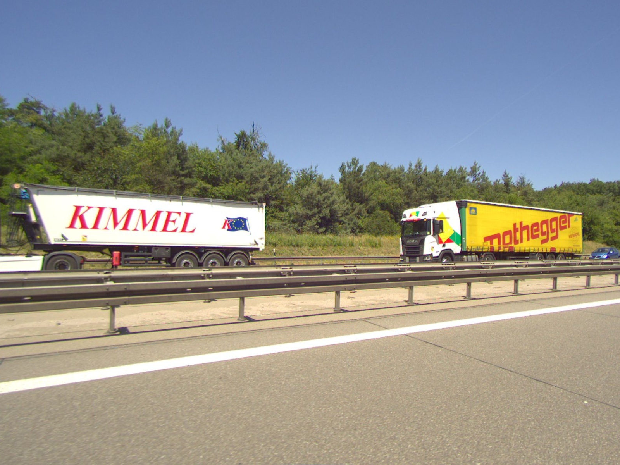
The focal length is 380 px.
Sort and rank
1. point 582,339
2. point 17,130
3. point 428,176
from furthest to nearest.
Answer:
point 428,176 → point 17,130 → point 582,339

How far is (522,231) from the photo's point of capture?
2506 centimetres

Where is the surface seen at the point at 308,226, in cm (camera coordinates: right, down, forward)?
(-11, -59, 4034)

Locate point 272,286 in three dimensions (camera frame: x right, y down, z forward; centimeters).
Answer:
(-64, 89, 654)

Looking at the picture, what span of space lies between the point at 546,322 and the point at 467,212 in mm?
16667

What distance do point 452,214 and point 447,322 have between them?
16.5 metres

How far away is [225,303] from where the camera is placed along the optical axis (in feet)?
26.7

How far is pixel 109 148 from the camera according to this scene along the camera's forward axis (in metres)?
35.1

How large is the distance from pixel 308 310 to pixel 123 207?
13201mm

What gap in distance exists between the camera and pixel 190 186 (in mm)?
41252

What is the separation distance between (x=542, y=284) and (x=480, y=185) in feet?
225

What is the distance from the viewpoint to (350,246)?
113 feet

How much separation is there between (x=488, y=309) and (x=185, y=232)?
48.0 feet

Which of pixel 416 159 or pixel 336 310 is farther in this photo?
pixel 416 159

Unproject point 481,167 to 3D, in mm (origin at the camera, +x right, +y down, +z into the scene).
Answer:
(33845, -12231, 74926)

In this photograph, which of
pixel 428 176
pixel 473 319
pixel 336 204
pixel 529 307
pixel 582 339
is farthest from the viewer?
pixel 428 176

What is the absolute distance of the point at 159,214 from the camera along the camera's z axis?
710 inches

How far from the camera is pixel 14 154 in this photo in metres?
30.4

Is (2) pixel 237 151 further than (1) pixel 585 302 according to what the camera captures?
Yes

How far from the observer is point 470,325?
6389mm

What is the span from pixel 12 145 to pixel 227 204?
77.9ft

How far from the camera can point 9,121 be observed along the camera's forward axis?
36369 millimetres

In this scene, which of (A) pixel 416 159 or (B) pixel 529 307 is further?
(A) pixel 416 159
